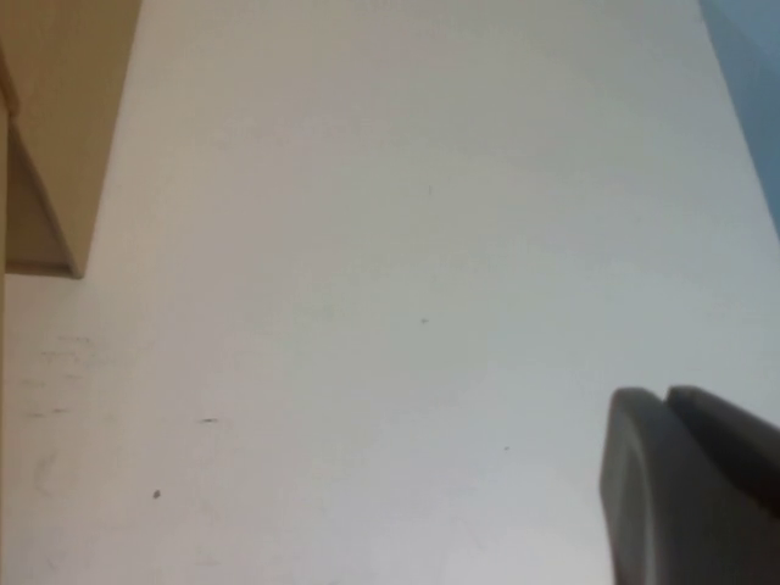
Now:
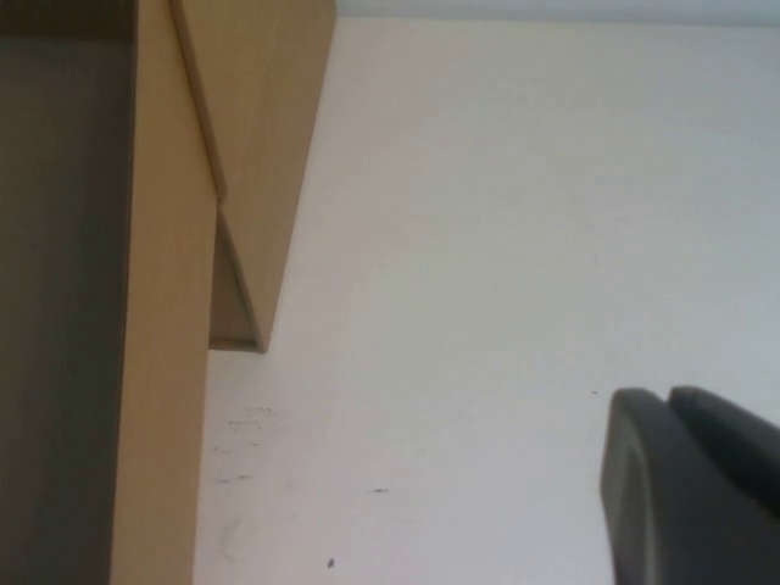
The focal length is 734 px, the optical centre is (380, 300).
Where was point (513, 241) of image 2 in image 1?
[347, 164]
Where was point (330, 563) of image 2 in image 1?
[156, 494]
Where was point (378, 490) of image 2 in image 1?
[206, 418]
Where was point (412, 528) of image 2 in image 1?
[241, 453]
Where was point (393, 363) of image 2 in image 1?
[222, 289]
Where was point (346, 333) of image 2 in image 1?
[172, 257]
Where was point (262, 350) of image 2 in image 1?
[77, 276]
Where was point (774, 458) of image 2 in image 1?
on the gripper
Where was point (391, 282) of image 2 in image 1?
[221, 203]
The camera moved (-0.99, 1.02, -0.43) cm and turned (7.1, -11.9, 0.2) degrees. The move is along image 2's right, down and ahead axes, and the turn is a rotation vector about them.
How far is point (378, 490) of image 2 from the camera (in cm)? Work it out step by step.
In image 1: (206, 418)
Lens distortion: small
Corrected for the turn = (206, 418) rotated by (-7.1, 11.9, -0.2) degrees = (360, 510)
Parallax in y = 510 − 490 = 20 px
Pixels from centre = 510 − 300 = 210 px
Depth = (focal length × move down − pixels from centre × move ahead) ÷ parallax = (734 × 1.02 − 210 × (-0.43)) ÷ 20 = (748.68 − (-90.3)) ÷ 20 = 838.98 ÷ 20 = 41.9 cm
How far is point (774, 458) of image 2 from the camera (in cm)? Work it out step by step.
In image 1: it moves with the camera, so can't triangulate
Depth ≈ 8.8 cm
